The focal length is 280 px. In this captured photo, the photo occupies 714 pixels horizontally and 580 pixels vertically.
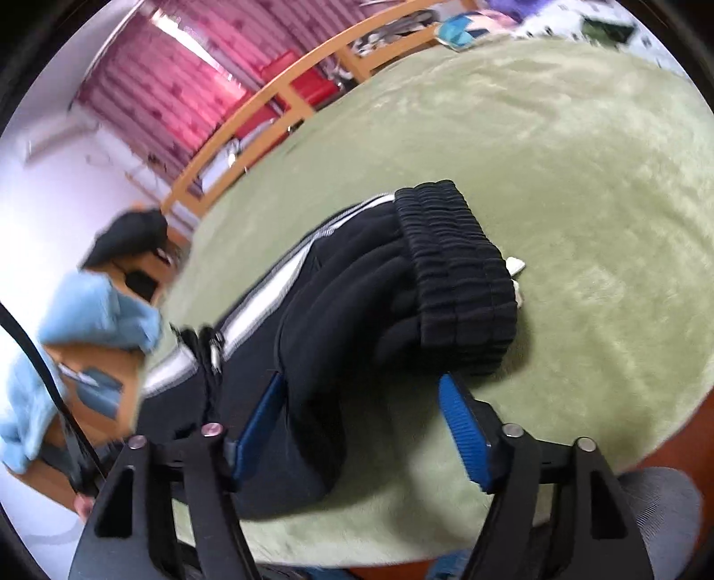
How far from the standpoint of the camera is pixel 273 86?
0.764 meters

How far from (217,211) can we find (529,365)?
119.5 cm

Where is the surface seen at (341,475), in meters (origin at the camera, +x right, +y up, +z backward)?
(-0.016, -0.125, -0.173)

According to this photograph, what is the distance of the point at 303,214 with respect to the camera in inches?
17.28

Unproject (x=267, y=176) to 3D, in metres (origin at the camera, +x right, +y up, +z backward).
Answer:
(-0.308, 0.418, -0.792)

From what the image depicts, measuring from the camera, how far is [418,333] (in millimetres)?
124

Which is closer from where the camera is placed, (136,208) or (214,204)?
(136,208)

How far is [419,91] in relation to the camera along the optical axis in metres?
0.486

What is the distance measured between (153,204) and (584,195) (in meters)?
2.571

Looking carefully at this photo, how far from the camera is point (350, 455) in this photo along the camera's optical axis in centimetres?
17.8

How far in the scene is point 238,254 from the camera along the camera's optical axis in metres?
0.551

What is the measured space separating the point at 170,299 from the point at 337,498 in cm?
99.4

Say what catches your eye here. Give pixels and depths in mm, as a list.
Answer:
- pants [357,312]: 126 mm
- ribbed waistband [460,277]: 121 mm

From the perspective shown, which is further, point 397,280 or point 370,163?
point 370,163

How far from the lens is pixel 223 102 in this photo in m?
1.615

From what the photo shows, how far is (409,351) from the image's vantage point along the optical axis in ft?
0.433

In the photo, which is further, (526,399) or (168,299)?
(168,299)

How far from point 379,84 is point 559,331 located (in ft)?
3.118
